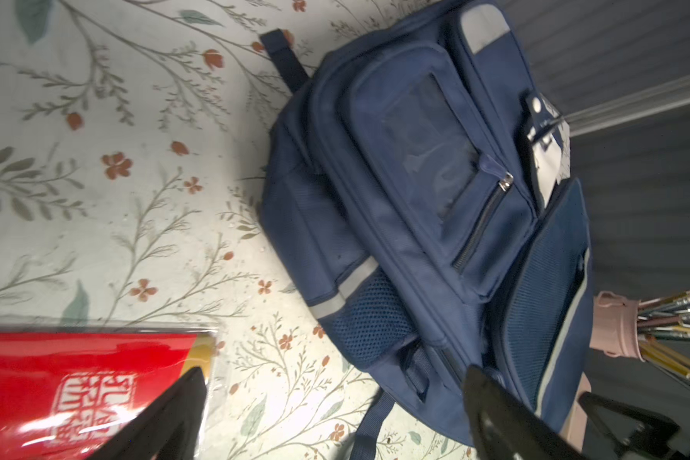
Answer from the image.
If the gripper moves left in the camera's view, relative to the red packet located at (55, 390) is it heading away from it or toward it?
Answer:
toward it
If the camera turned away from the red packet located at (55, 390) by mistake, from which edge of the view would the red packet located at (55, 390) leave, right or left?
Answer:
left
